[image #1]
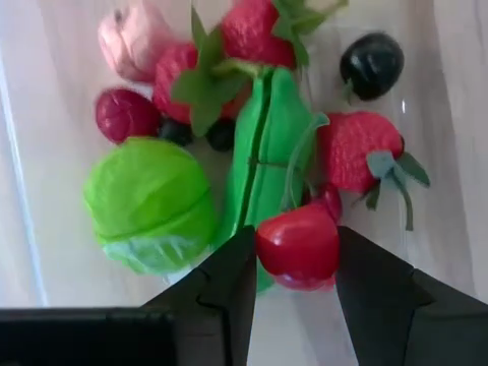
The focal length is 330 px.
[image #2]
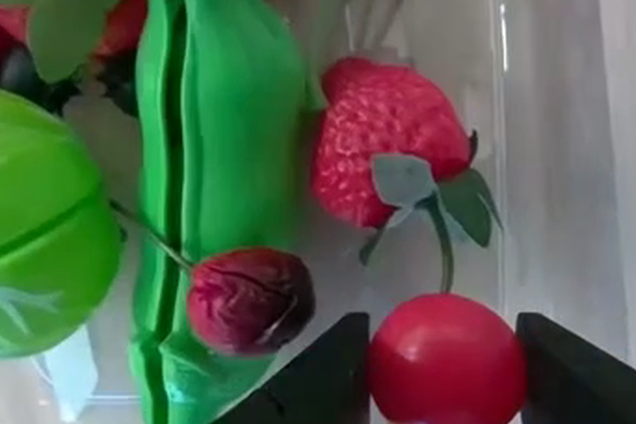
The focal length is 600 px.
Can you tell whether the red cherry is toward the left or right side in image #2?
right
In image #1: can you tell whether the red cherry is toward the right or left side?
left
